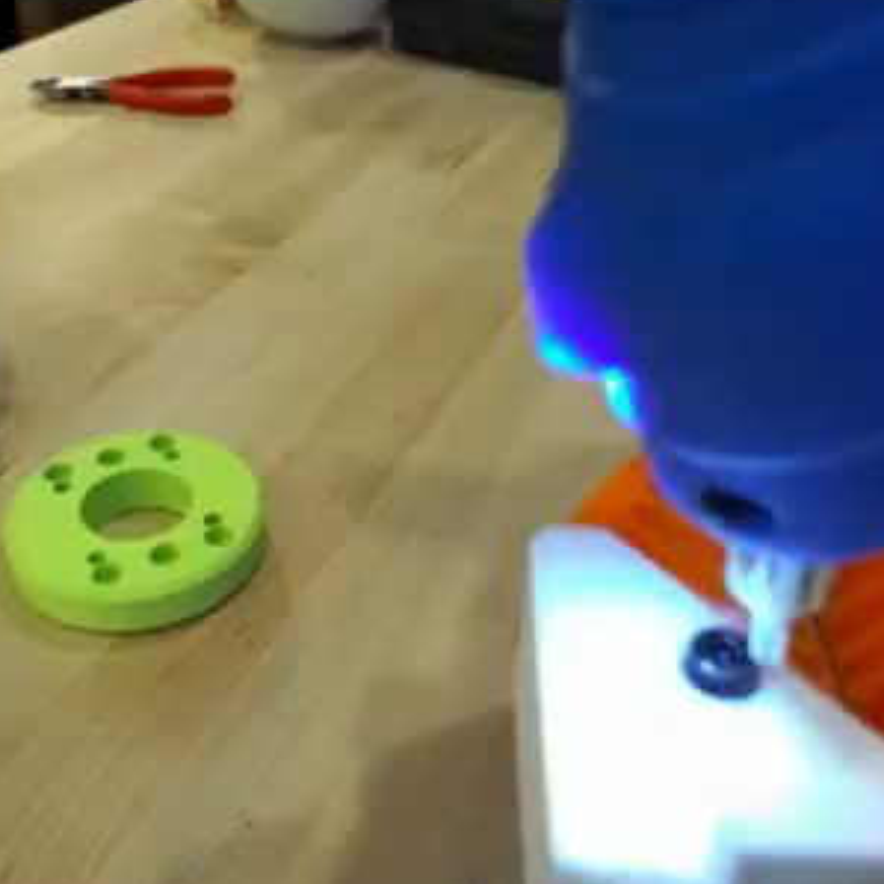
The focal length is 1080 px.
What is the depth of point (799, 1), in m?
0.07
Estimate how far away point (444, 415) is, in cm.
47.1
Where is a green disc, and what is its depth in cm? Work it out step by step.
Position in the image: (110, 583)
Edge pixels: (4, 532), (261, 532)
Span in the image = 261 - 4 = 257 px
Real span: about 8.6 cm
Distance = focal length * real span / span in the image = 1080 * 8.6 / 257 = 36.1 cm
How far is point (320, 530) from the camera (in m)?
0.41
